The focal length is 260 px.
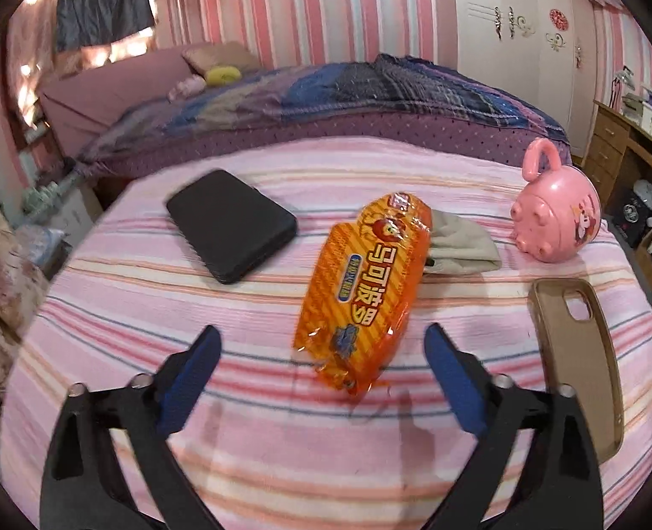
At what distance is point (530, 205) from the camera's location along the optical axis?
0.512 ft

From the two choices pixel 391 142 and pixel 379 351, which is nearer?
pixel 379 351

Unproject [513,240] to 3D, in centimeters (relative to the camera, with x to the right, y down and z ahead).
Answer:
(16.8, -2.0, 19.0)

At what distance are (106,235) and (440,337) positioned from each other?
1.182ft

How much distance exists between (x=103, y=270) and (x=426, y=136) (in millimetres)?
756

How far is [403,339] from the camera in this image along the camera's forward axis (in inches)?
5.72

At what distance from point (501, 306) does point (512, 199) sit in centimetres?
14.2

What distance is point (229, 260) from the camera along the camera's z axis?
187 millimetres

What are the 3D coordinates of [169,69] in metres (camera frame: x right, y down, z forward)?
(-1.226, -1.529, 1.349)

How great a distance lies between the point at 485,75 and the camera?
1339 millimetres

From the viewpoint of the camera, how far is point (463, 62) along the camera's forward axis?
51.95 inches

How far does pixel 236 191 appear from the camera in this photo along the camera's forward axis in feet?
0.78

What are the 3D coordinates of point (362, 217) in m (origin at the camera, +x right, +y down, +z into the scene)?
(0.024, -0.031, 0.171)

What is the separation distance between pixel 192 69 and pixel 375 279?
2.54 m

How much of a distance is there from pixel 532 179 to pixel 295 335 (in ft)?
0.69

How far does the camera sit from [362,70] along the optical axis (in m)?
1.02

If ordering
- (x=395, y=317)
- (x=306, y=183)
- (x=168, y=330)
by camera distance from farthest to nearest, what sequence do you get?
1. (x=306, y=183)
2. (x=168, y=330)
3. (x=395, y=317)

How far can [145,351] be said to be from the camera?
14.5 cm

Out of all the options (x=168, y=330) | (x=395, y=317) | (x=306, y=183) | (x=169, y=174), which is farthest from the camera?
(x=169, y=174)

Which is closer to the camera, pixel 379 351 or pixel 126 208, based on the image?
pixel 379 351

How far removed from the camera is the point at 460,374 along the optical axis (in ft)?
0.24

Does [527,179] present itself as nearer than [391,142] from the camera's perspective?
Yes

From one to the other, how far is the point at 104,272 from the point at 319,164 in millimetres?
259
